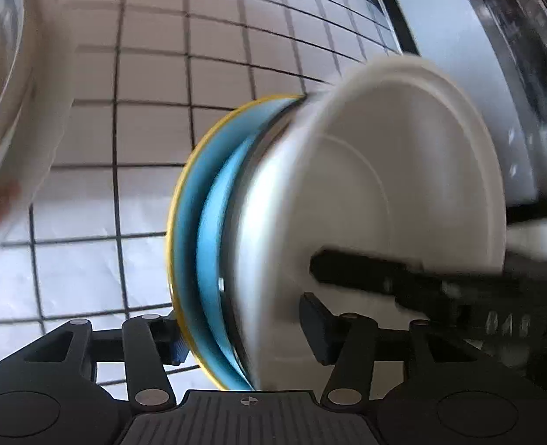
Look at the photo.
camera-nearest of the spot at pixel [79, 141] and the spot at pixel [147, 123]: the spot at pixel [79, 141]
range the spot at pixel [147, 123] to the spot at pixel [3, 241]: 9.8 centimetres
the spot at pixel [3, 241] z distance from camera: 11.3 centimetres
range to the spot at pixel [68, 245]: 13.2 centimetres
